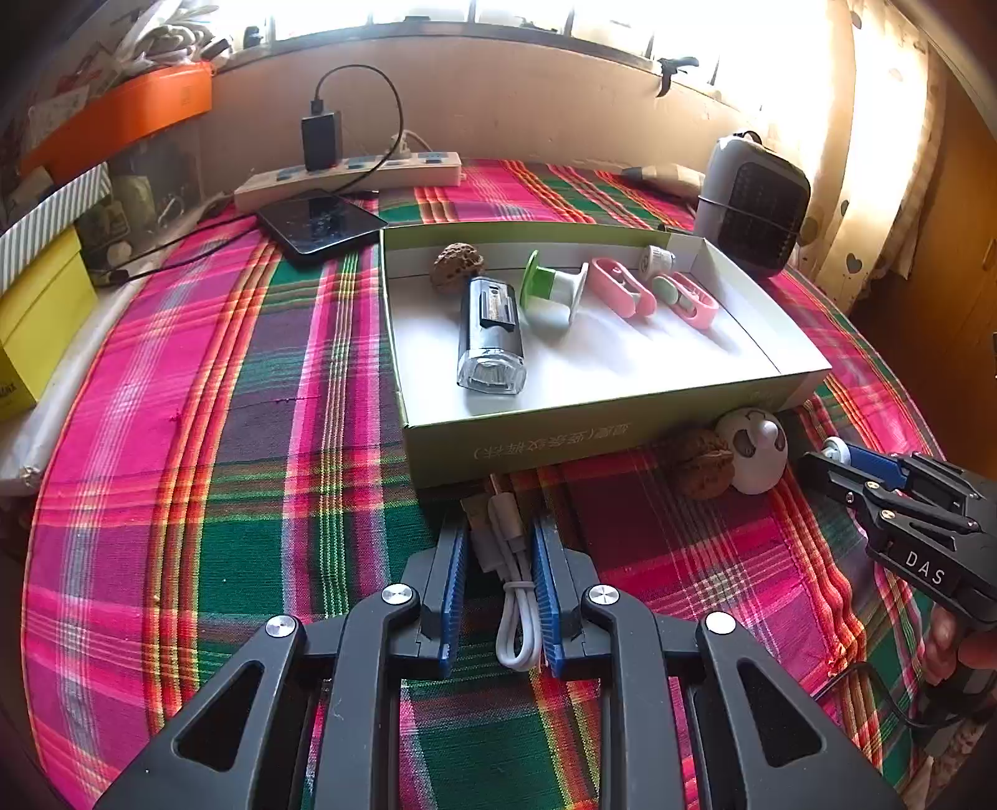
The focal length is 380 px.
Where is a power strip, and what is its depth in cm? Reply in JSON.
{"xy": [344, 173], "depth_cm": 30.9}
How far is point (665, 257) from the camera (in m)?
0.23
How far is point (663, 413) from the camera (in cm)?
13.7
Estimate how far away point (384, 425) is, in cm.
15.1
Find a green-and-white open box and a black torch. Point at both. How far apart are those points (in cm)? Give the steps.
Green-and-white open box: pixel (561, 437), depth ≈ 13.0 cm
Black torch: pixel (490, 337), depth ≈ 15.4 cm
Offset across the image ≈ 4.7 cm
Depth offset = 15.4 - 13.0 = 2.4 cm
Distance = √(offset across the image² + depth offset²) = √(4.7² + 2.4²) = 5.3 cm
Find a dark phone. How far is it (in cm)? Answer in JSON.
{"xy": [321, 222], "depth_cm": 25.3}
